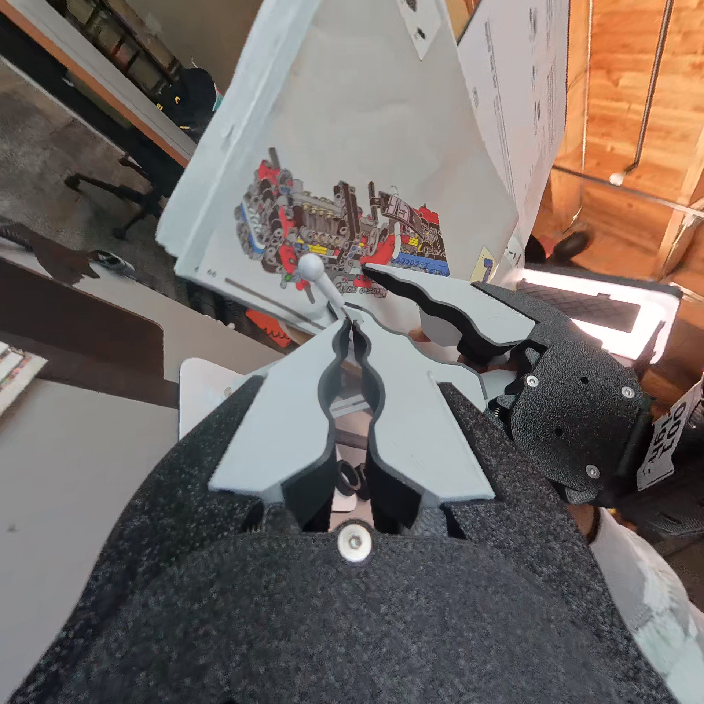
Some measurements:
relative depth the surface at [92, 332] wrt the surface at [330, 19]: 12 centimetres
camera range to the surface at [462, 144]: 21 centimetres
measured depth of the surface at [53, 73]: 98 centimetres
